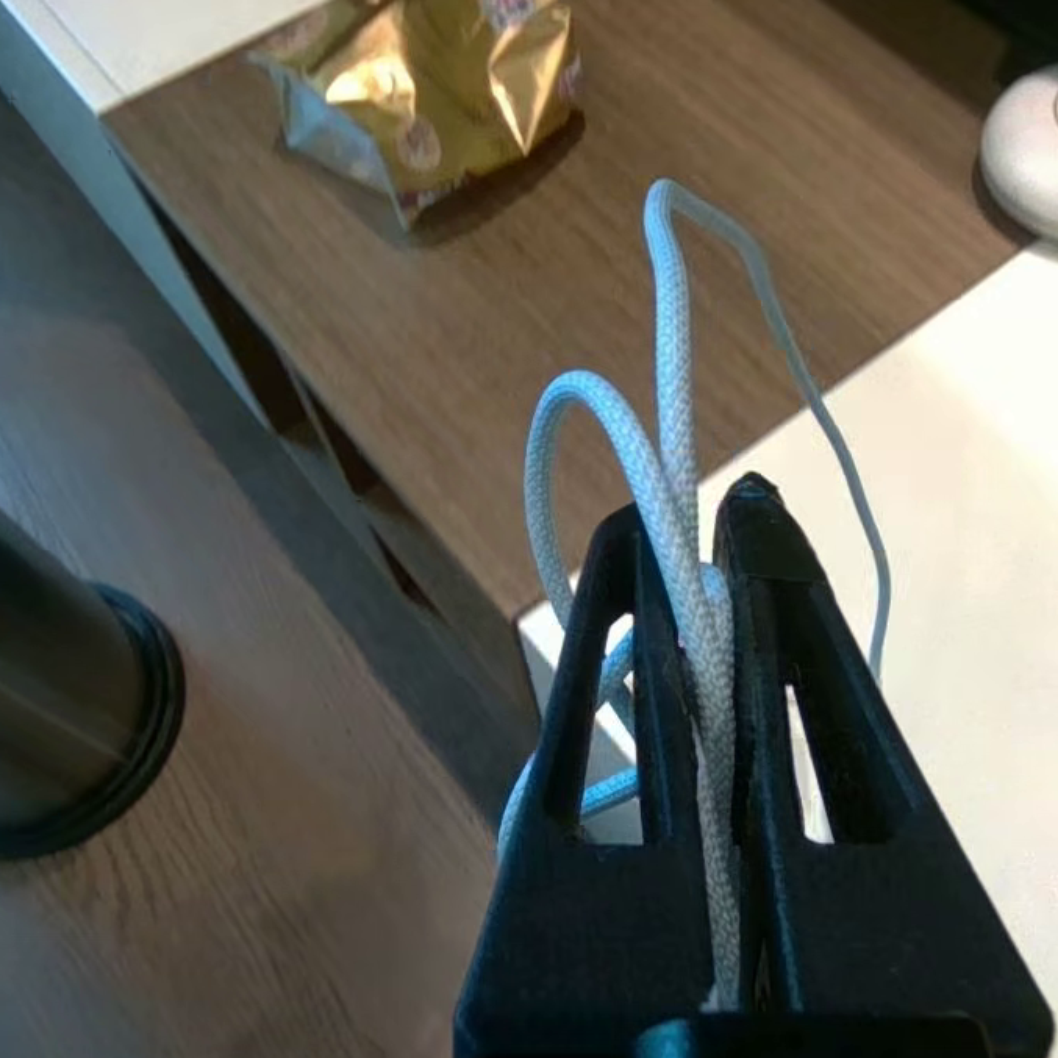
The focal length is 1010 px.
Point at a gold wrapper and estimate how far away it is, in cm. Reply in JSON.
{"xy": [427, 83], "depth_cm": 45.5}
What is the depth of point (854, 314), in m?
0.468
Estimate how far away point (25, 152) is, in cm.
109.7
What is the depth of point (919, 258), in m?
0.483
